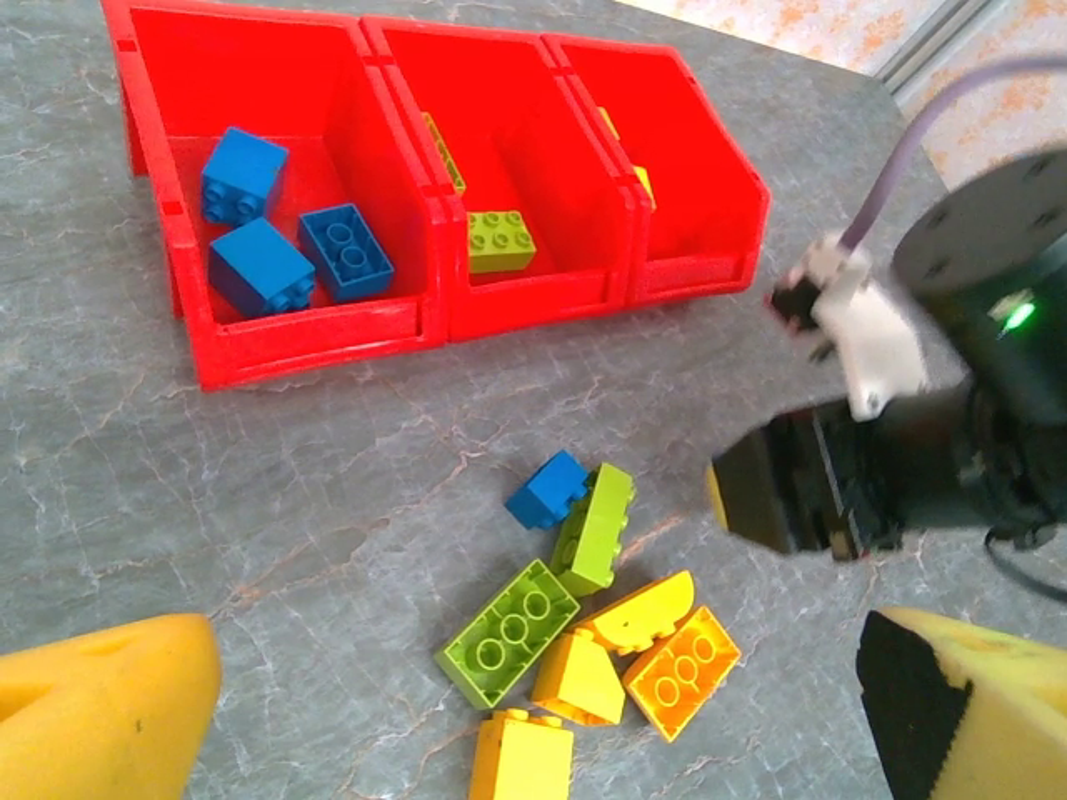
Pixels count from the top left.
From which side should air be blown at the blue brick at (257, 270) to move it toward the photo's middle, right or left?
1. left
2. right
1
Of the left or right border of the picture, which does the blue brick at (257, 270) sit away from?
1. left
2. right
2
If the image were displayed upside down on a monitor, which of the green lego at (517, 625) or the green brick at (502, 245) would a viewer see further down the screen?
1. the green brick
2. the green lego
1
